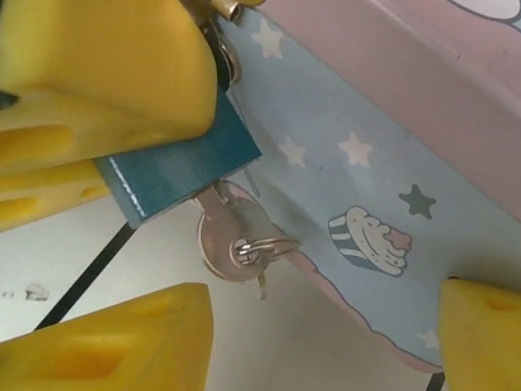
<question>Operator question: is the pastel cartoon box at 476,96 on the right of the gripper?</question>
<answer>Yep</answer>
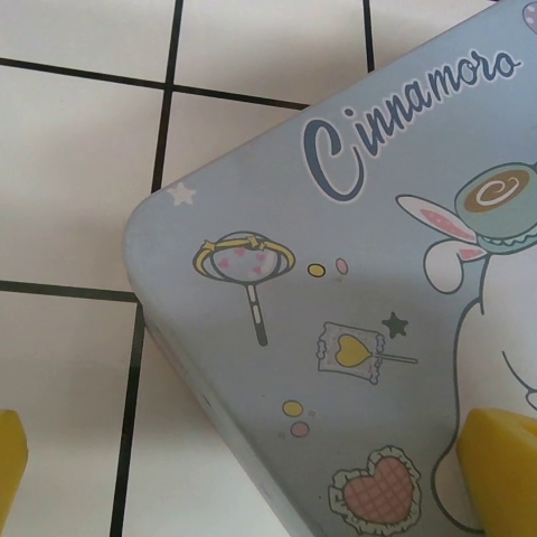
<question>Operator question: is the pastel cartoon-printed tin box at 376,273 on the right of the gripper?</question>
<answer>Yep</answer>
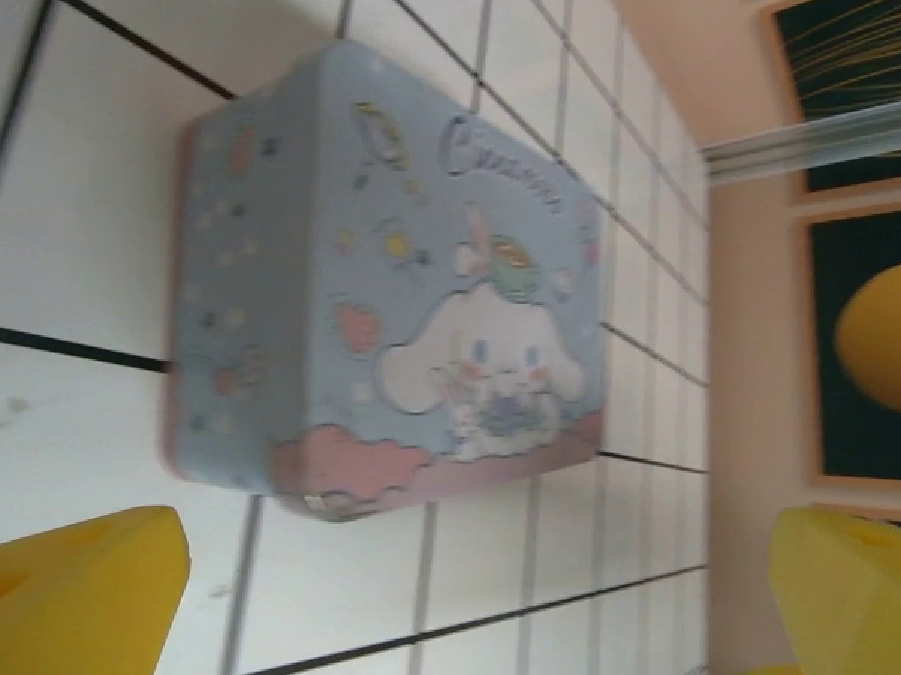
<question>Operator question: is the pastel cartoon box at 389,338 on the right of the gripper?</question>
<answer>Nope</answer>
